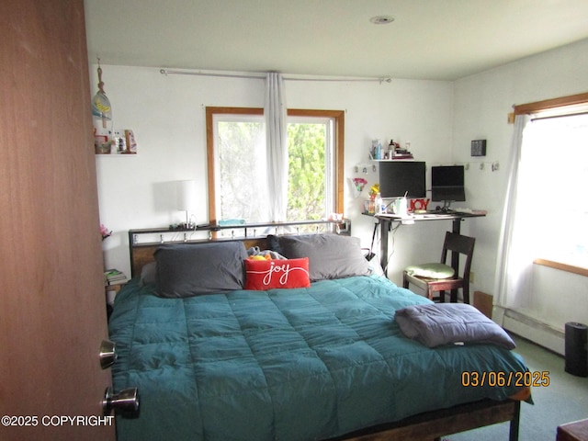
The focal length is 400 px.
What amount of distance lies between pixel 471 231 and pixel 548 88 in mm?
1574

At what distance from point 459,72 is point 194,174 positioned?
111 inches

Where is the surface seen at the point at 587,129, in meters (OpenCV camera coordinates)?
(2.35, -0.73, 3.17)

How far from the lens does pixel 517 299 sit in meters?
3.58

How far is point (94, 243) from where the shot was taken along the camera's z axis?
0.84m

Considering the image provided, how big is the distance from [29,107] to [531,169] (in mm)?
3825

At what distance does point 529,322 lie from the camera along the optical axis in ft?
11.7

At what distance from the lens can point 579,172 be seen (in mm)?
3250

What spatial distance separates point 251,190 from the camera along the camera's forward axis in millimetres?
3982

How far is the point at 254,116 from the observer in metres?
3.91

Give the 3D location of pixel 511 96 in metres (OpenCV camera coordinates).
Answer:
(2.01, -1.15, 3.68)

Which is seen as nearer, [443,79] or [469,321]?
[469,321]

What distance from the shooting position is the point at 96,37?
2.75 m

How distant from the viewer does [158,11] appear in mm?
2318

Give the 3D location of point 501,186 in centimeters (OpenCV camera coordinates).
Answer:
(202, -33, 386)

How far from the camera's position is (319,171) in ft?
13.8

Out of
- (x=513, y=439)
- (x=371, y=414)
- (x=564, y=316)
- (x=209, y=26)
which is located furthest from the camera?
(x=564, y=316)

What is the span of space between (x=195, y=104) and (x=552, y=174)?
10.7 feet

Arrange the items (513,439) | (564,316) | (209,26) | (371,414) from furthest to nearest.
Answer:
(564,316) → (209,26) → (513,439) → (371,414)

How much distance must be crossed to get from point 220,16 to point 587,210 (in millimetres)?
3151

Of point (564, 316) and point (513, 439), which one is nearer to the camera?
point (513, 439)

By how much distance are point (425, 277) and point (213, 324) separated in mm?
2324

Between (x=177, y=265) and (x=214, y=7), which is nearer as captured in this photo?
(x=214, y=7)
